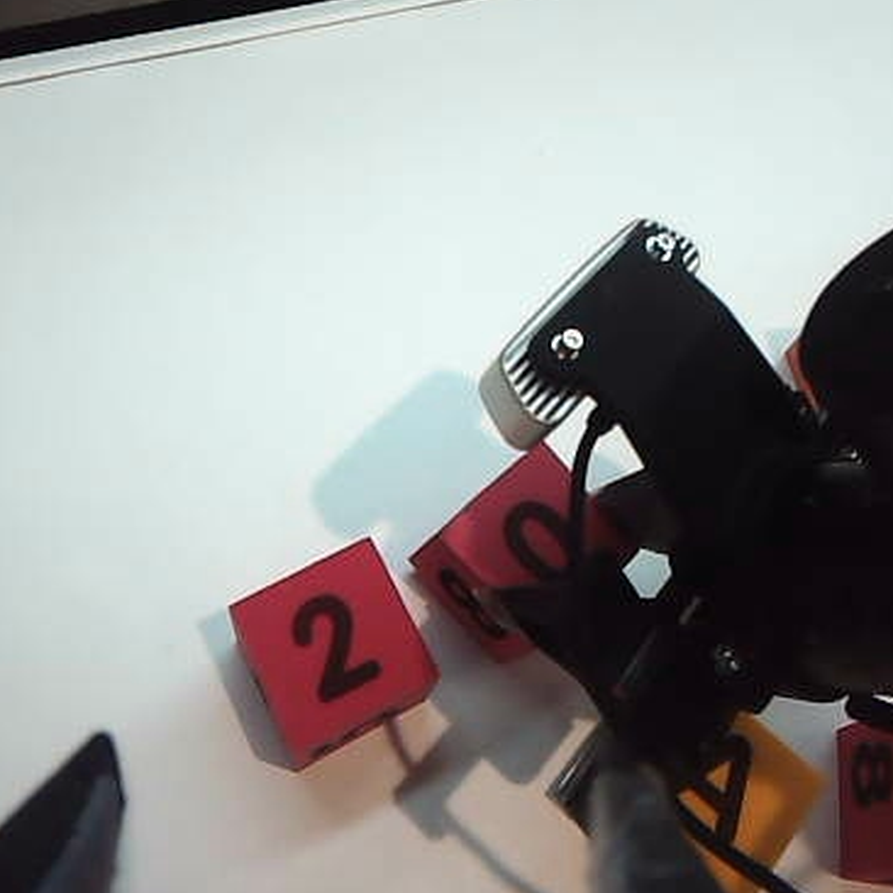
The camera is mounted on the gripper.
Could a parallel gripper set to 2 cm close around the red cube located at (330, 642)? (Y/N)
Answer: N
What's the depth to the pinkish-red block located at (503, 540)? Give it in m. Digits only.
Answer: 0.367
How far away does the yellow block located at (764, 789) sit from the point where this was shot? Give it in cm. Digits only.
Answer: 34.5
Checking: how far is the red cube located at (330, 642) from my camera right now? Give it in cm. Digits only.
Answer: 34.7
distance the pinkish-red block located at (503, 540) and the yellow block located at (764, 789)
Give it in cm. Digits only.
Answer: 11.0
